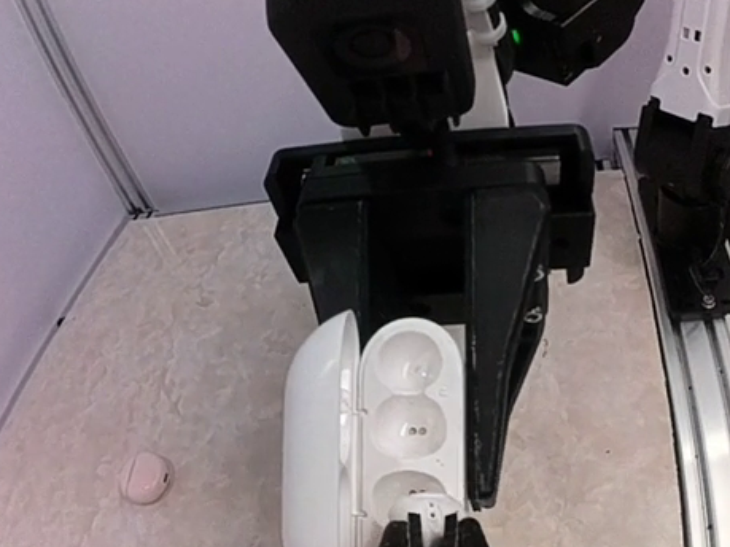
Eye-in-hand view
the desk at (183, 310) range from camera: 624 millimetres
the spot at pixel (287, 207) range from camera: 176 millimetres
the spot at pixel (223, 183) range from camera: 836 millimetres
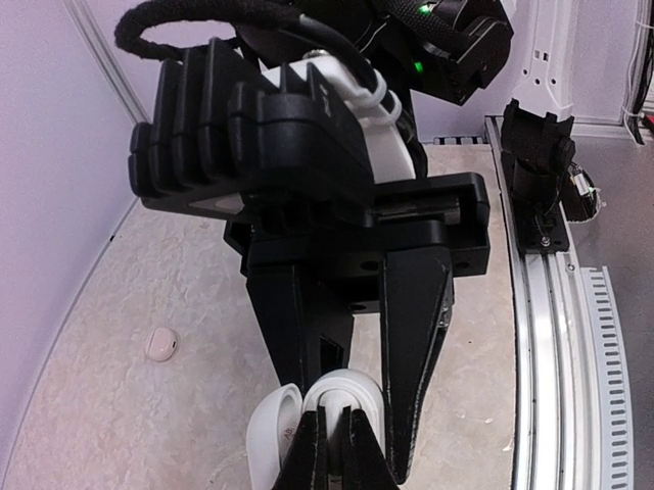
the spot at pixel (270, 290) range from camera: 121 millimetres
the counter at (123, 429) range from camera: 376 millimetres
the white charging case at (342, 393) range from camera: 99 millimetres
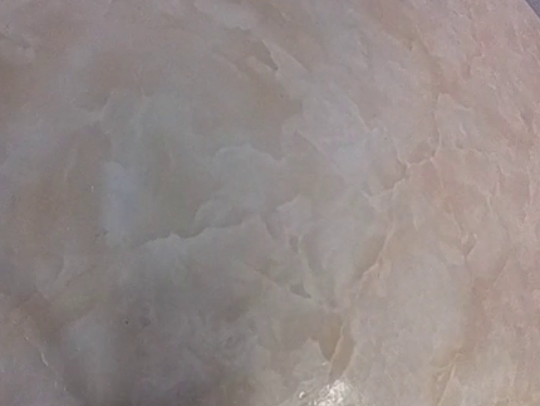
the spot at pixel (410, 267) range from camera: 157 millimetres
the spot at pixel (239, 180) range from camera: 138 millimetres
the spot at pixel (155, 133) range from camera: 130 millimetres
